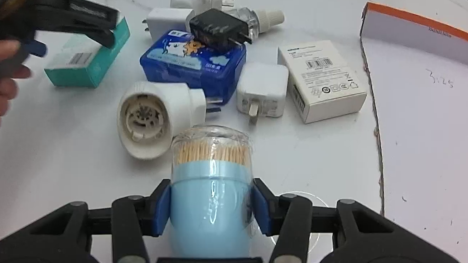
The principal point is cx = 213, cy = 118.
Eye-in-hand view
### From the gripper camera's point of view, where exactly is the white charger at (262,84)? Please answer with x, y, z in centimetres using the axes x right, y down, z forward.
[4.2, -3.0, 21.2]

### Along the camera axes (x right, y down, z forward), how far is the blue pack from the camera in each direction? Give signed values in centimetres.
[-3.0, -5.8, 23.7]

